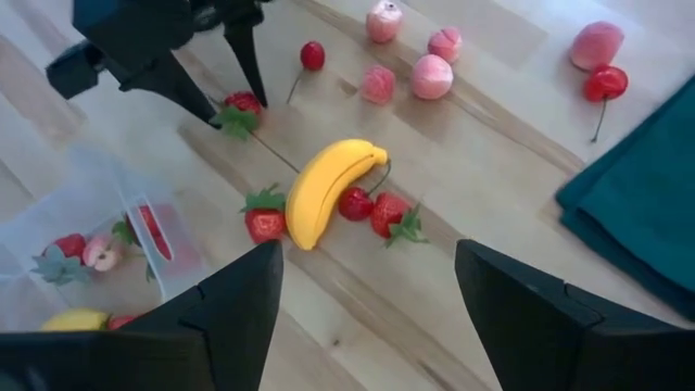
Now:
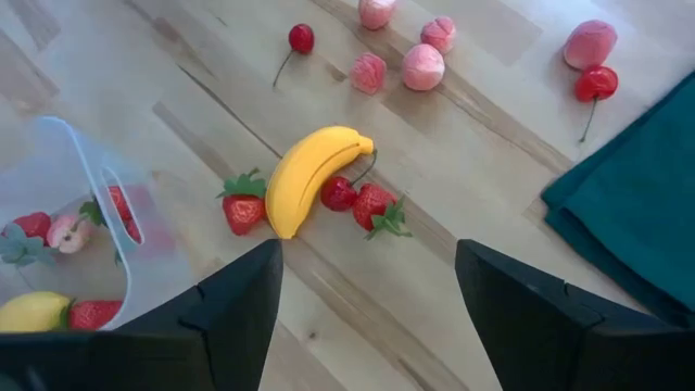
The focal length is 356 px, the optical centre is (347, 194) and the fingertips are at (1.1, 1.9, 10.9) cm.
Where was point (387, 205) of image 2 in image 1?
[403, 213]
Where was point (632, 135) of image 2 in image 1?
[644, 133]
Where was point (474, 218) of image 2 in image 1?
[491, 222]
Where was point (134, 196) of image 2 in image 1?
[161, 214]
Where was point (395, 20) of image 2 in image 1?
[402, 32]
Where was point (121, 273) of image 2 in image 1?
[154, 288]
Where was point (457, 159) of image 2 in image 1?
[470, 164]
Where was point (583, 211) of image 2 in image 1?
[598, 210]
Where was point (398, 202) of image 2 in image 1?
[414, 210]
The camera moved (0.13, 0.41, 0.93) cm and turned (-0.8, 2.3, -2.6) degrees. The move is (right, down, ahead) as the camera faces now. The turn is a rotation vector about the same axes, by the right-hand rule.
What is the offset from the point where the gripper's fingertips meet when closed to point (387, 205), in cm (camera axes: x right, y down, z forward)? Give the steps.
Same point in image 1: (403, 213)
Lens distortion: small
Corrected for the turn = (403, 213) rotated by (0.8, -2.3, 2.6) degrees = (388, 210)
Parallax in y = 210 - 205 = 5 px, too small to triangulate
Estimated depth ≈ 23.7 cm
Right of the camera = (x - centre x) · depth / focal length = (387 - 347) · 23.7 / 356 = 2.7 cm
Down from the camera = (y - centre y) · depth / focal length = (205 - 194) · 23.7 / 356 = 0.7 cm
From the fingertips = (right, down, depth) - fingertips = (2.7, 0.7, 23.7) - (1.1, 1.9, 10.9) = (1.6, -1.2, 12.8) cm
Between the fingers? no
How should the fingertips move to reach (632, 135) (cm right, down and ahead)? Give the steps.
Same point in image 1: (644, 133)
Lens distortion: small
Corrected for the turn = (644, 133) rotated by (0.8, -2.3, 2.6) degrees = (624, 143)
Parallax in x = 624 - 632 = -8 px, too small to triangulate
Estimated depth ≈ 25.0 cm
Right of the camera ≈ 20.4 cm
Down from the camera ≈ -4.2 cm
From the fingertips = (right, down, depth) - fingertips = (20.4, -4.2, 25.0) - (1.1, 1.9, 10.9) = (19.3, -6.1, 14.1) cm
Between the fingers? no
